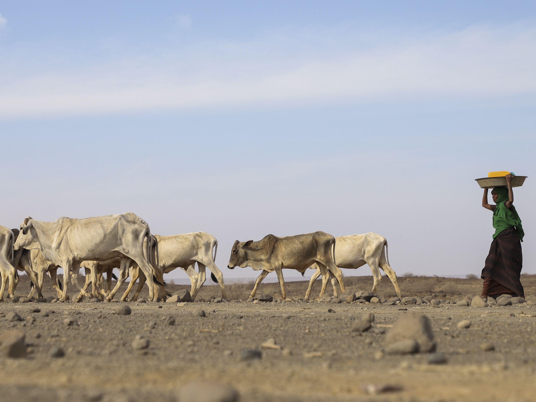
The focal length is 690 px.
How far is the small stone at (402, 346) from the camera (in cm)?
670.3
